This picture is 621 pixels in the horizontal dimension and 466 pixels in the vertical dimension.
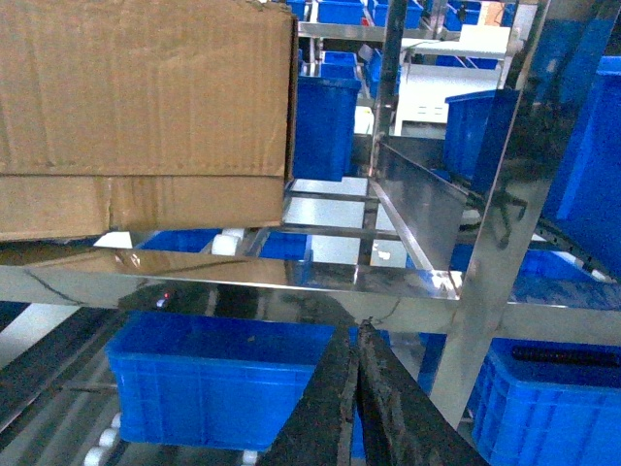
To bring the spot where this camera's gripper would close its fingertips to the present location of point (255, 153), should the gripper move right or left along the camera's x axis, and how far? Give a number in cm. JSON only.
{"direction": "left", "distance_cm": 6.3}

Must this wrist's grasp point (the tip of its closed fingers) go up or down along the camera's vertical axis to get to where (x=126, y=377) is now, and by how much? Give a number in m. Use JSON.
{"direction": "down", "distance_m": 0.179}

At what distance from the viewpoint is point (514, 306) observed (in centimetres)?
29.4

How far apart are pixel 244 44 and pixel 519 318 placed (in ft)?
1.012

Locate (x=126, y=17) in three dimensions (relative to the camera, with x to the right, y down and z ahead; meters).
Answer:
(-0.141, -0.165, 0.287)

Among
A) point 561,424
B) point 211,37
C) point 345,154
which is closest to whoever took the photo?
point 211,37

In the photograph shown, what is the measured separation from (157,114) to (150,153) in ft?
0.108

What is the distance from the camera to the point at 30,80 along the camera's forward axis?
0.919ft

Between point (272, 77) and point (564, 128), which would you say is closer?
point (564, 128)

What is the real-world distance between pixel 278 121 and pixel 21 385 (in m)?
0.708

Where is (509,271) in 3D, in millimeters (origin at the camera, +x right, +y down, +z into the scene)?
(137, 22, 274)

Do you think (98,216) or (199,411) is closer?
(98,216)

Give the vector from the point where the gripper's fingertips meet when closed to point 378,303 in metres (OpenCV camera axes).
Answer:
(0.039, 0.026, 0.197)

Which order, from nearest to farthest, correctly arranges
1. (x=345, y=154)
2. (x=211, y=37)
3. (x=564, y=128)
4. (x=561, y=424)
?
(x=564, y=128)
(x=211, y=37)
(x=561, y=424)
(x=345, y=154)

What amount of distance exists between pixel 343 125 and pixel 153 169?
43.5 cm

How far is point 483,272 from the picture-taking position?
0.900 ft

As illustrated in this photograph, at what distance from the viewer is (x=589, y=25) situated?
20.3cm

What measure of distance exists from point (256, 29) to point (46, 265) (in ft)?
0.833

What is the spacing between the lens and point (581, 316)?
11.75 inches

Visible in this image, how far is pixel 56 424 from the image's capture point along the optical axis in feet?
2.435

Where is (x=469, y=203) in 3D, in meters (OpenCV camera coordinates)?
(0.110, -0.026, 0.279)

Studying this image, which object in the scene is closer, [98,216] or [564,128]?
[564,128]

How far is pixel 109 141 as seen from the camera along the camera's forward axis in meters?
0.310

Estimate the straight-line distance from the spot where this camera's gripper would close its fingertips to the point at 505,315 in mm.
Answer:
241

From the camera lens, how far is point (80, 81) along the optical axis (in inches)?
11.41

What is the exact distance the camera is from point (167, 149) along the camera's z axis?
1.062 feet

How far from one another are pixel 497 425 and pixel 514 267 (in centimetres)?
40.5
